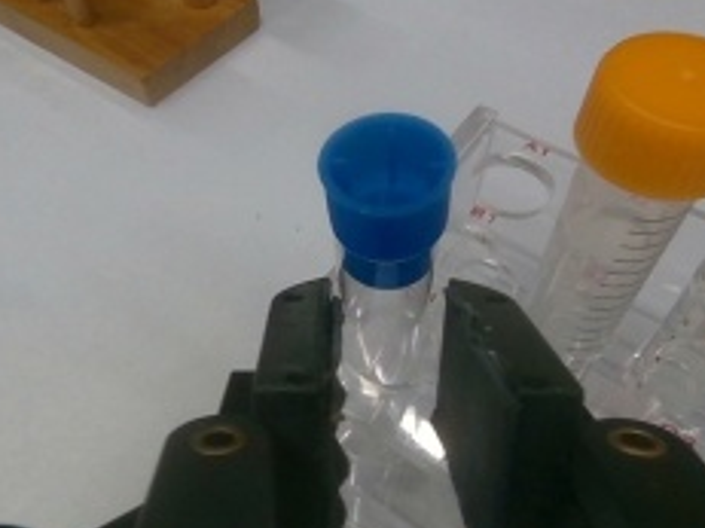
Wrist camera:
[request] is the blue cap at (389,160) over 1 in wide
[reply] no
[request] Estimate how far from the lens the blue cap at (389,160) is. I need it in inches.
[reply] Looks like 2.6 in.
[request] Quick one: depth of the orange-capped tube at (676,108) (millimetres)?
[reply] The depth is 77 mm.
